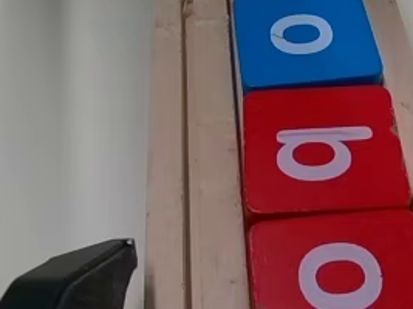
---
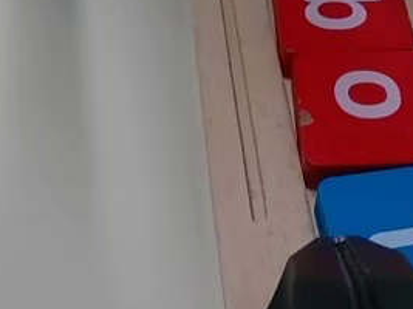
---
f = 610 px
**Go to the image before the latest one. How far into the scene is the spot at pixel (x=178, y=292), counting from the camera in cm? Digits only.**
10.1

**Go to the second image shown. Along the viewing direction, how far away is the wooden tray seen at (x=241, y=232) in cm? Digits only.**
11.1

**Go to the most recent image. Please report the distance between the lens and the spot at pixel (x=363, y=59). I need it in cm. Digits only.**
12.4

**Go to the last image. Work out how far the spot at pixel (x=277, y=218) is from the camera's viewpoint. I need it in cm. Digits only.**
11.1

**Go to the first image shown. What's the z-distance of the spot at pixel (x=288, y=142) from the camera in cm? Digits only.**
11.3

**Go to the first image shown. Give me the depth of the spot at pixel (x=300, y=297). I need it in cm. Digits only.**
8.8

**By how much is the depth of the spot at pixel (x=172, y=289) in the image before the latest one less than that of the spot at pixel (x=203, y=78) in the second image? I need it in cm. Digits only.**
3.3

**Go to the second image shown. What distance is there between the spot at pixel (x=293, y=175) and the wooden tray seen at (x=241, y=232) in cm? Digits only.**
1.5

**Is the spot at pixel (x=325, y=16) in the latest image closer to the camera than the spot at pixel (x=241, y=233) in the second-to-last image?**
no

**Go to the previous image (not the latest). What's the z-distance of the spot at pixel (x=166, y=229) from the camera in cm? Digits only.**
11.0

